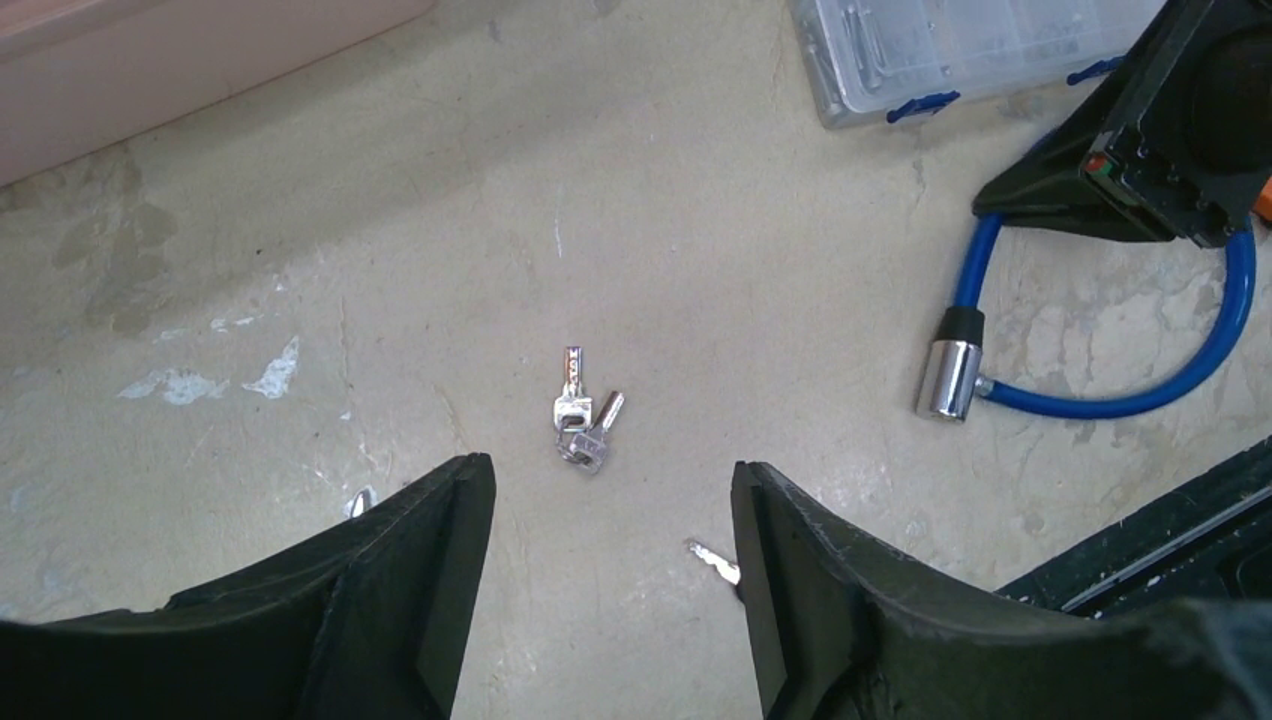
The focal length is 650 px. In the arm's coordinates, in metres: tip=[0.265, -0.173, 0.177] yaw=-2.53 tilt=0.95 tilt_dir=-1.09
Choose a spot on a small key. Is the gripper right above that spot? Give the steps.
Small key: at (590, 450)
Spot straight below the gripper: (564, 448)
Gap right in the image ≈ 0.012 m
Gap up in the image ≈ -0.001 m
Image right, in the arm's axes = (cos(yaw), sin(yaw)) = (cos(-2.53), sin(-2.53)) = (-0.819, -0.574)
Image up, in the arm's axes = (-sin(yaw), cos(yaw)) = (0.574, -0.819)
Move = gap right × image right + gap up × image up = 0.012 × (-0.819, -0.574) + (-0.001) × (0.574, -0.819) = (-0.010, -0.006) m
Goal = tip + move = (0.265, -0.173) + (-0.010, -0.006) = (0.255, -0.179) m
Distance to move = √((-0.010)² + (-0.006)²) = 0.012 m
Lined up (within 0.02 m)? 0.012 < 0.02, so yes
